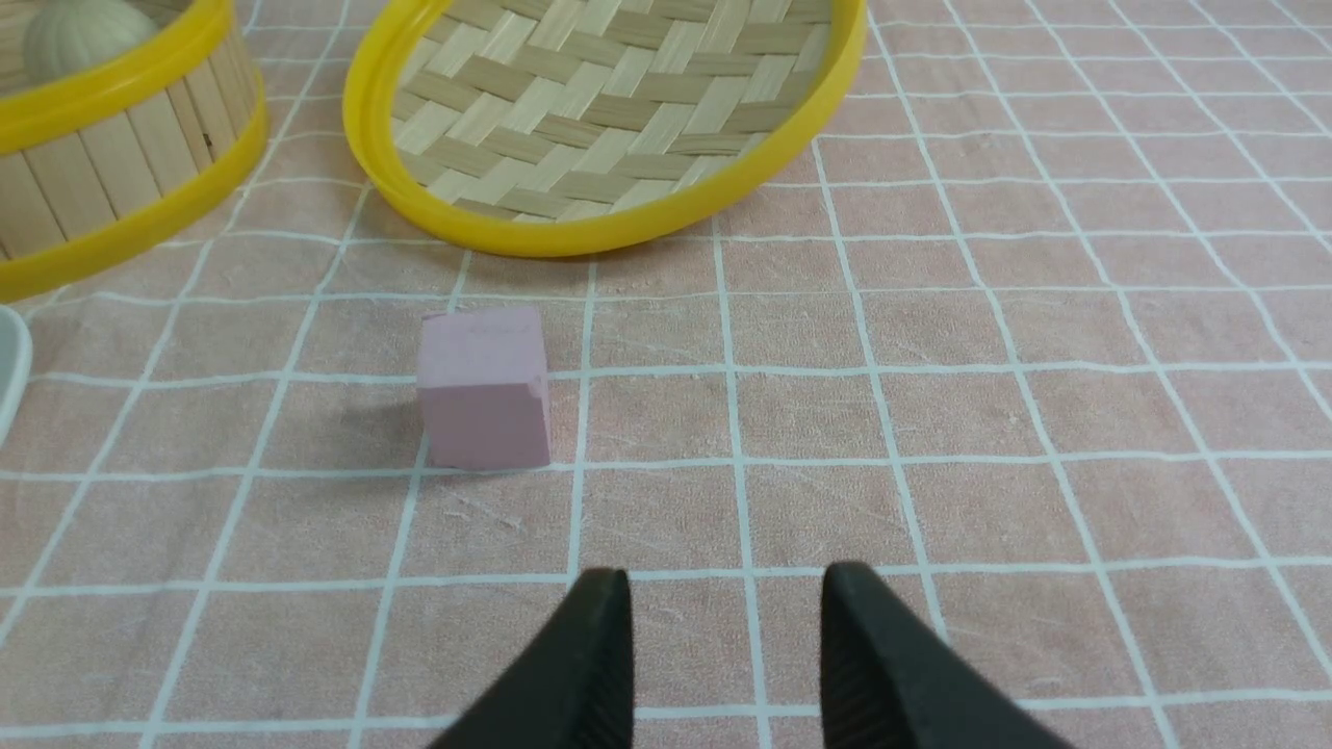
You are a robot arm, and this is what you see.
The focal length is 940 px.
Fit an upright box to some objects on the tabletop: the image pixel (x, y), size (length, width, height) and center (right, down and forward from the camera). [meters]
purple cube: [483, 389], [0.035, 0.034, 0.035], [-0.052, 0.006, 0.284] m

